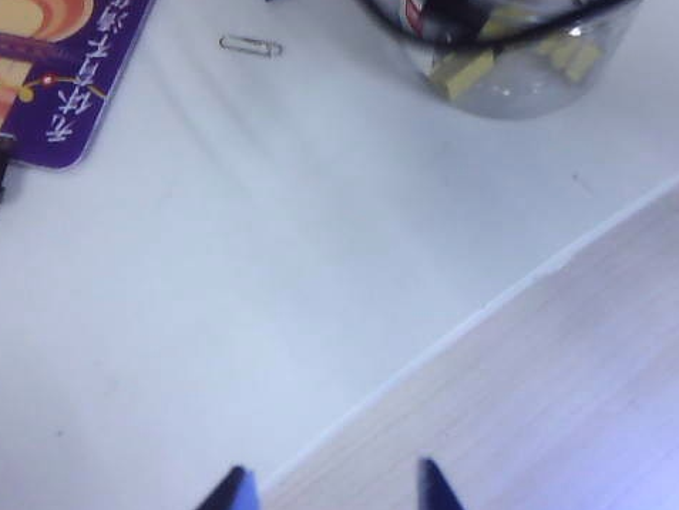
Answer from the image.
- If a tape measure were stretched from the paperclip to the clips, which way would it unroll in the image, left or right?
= right
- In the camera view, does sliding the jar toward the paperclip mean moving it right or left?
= left
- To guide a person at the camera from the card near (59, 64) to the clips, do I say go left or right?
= right
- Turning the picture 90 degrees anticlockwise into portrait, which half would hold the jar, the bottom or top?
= top
